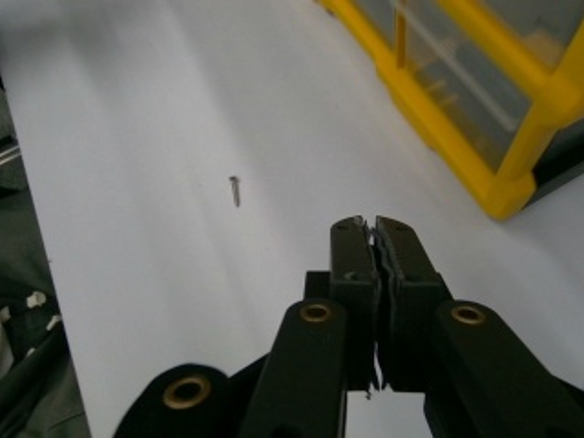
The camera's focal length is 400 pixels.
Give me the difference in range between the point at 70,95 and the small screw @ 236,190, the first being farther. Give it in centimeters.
It's 8.5 cm deeper.
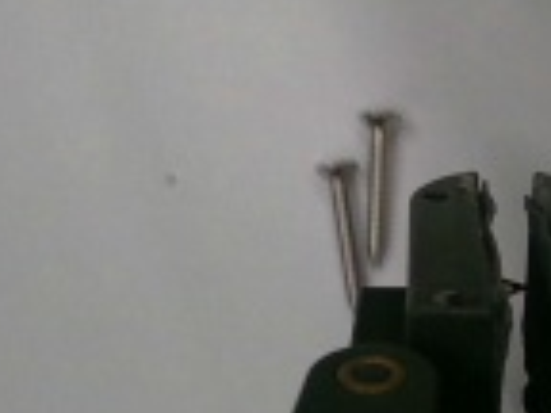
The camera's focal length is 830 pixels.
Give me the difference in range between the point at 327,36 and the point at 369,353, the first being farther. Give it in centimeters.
It's 7.1 cm deeper.
